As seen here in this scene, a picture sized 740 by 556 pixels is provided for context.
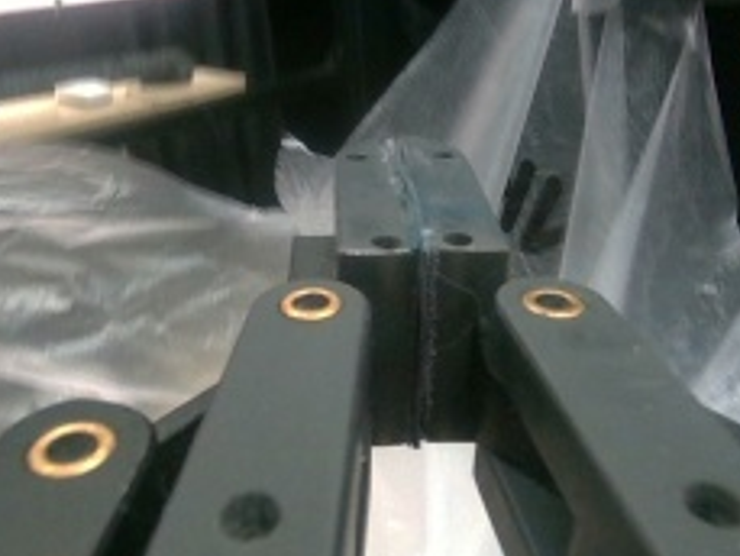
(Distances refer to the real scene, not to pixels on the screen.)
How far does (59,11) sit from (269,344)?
5.190 ft

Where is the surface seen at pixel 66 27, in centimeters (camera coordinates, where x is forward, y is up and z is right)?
(142.4, 52.7, -63.9)

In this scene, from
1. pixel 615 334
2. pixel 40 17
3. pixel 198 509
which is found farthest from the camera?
pixel 40 17

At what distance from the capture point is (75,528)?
4.9 cm

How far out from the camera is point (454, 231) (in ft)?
0.298

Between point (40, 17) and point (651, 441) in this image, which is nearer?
point (651, 441)

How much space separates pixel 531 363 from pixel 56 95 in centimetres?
139.2

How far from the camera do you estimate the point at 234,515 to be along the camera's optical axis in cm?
5.1

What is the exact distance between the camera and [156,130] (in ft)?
4.079

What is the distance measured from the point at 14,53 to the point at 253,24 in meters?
0.502

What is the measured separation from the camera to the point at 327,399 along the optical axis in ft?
0.206

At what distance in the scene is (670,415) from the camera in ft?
0.195

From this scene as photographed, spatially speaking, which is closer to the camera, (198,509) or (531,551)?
(198,509)

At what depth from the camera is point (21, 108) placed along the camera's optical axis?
1.247 meters

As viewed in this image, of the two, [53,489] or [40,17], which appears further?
[40,17]

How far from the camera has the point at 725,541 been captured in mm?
47

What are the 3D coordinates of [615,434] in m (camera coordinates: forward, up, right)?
(0.058, -0.013, 0.020)

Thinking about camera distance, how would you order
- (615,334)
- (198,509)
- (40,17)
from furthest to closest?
(40,17) > (615,334) > (198,509)

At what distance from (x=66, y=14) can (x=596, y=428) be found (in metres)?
1.606

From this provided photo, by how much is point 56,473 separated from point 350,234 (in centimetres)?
4.8

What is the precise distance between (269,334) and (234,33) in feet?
4.872

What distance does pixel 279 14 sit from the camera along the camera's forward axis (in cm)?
147.0

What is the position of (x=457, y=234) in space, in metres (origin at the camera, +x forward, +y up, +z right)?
(0.090, 0.006, 0.011)
